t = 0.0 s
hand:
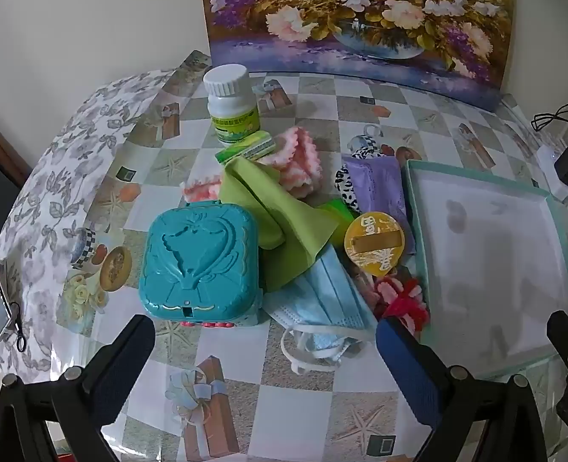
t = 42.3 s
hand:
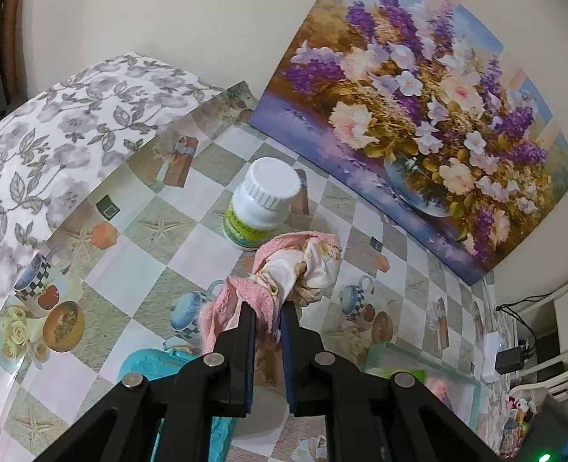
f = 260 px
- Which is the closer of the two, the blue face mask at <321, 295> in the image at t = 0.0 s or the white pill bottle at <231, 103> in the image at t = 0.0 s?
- Looks like the blue face mask.
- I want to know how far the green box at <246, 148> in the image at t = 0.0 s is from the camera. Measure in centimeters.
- It's 27 cm away.
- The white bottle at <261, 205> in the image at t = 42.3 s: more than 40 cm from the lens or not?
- no
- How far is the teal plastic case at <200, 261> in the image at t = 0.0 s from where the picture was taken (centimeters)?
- It's 16 cm away.
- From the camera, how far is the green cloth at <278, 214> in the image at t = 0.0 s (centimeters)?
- I'd say 21 cm.
